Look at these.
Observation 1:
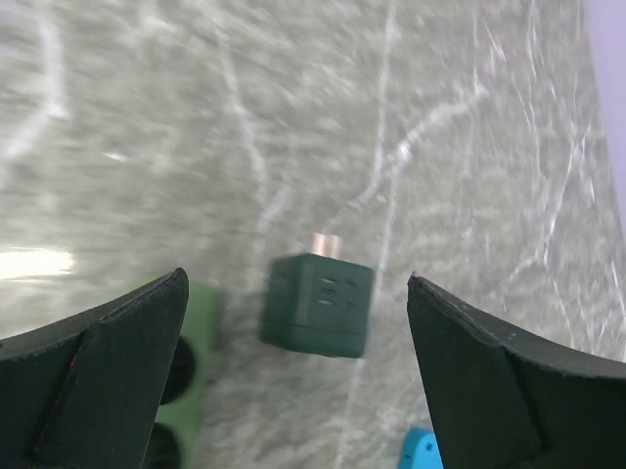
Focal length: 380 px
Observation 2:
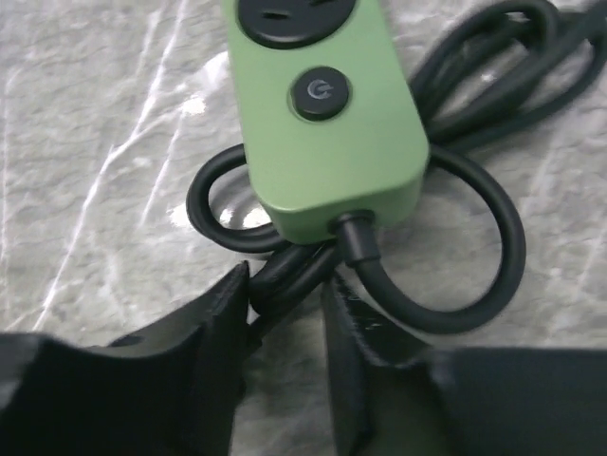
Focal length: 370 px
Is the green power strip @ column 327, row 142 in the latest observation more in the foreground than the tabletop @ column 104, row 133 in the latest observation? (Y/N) Y.
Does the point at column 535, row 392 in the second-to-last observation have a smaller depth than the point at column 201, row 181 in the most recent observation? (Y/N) Y.
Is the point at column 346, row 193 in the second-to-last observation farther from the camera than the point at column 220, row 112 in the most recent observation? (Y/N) Y.
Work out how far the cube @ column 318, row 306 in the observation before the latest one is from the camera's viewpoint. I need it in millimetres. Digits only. 223
